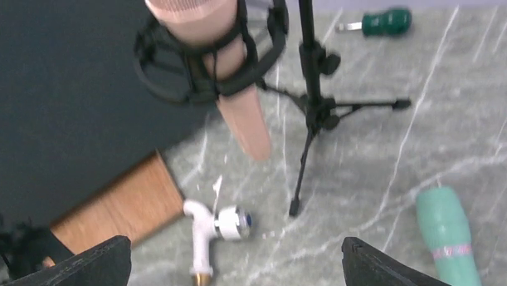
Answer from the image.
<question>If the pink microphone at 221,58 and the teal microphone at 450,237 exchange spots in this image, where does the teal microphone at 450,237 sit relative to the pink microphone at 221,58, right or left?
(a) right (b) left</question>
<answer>(b)</answer>
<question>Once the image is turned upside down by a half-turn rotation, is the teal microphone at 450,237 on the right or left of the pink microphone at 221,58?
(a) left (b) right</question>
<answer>(a)</answer>
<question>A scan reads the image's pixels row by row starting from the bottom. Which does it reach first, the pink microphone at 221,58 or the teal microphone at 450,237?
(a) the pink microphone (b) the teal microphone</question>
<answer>(b)</answer>
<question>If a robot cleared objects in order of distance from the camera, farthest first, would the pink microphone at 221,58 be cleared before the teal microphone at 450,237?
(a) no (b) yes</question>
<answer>(a)</answer>
